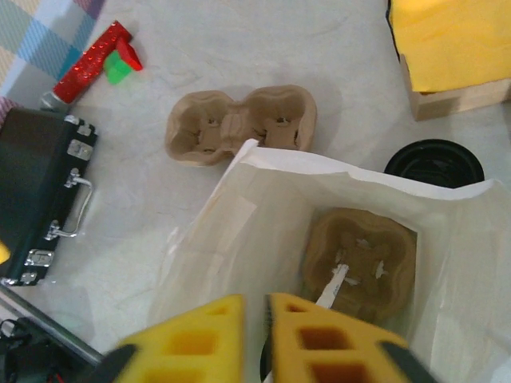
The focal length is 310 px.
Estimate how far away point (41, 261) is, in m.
0.525
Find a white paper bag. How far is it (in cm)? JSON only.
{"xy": [239, 231], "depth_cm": 19.5}
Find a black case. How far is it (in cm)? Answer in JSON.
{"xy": [37, 184], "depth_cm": 51.4}
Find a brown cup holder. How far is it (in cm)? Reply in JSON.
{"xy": [376, 246], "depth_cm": 35.4}
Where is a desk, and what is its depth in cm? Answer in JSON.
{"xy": [279, 48], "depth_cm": 48.0}
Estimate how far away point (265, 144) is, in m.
0.433
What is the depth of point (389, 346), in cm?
6.1
